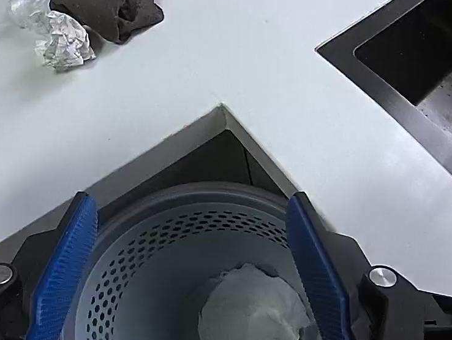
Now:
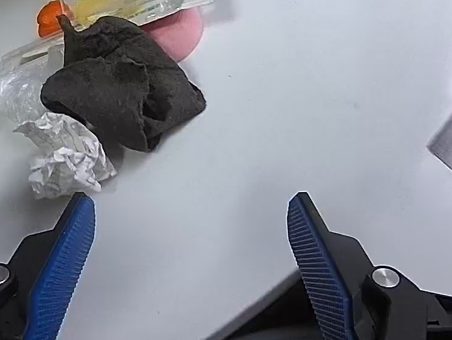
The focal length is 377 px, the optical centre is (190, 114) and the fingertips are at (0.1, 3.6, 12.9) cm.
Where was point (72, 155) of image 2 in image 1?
[67, 35]
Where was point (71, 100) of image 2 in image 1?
[71, 3]
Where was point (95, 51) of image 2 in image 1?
out of view
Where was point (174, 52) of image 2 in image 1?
out of view
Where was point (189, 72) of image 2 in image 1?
out of view
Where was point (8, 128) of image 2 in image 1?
[18, 33]
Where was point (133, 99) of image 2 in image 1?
[113, 5]
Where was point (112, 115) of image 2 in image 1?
[97, 14]
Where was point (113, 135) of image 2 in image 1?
[97, 28]
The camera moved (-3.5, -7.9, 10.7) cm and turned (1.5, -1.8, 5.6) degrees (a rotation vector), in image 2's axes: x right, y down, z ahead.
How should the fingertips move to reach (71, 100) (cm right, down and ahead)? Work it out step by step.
Same point in image 1: (71, 3)
Lens distortion: too large to triangulate
Depth by eye ≈ 24.7 cm
Right of the camera ≈ -8.1 cm
Down from the camera ≈ -0.9 cm
From the fingertips = (right, down, depth) − fingertips = (-8.1, -0.9, 24.7) − (0.1, 3.6, 12.9) = (-8.2, -4.5, 11.8) cm
Between the fingers? no
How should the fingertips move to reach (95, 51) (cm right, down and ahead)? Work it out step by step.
Same point in image 1: out of view, so can't triangulate
Depth by eye ≈ 26.7 cm
Right of the camera ≈ -7.0 cm
Down from the camera ≈ -4.6 cm
From the fingertips = (right, down, depth) − fingertips = (-7.0, -4.6, 26.7) − (0.1, 3.6, 12.9) = (-7.1, -8.2, 13.8) cm
Between the fingers? no
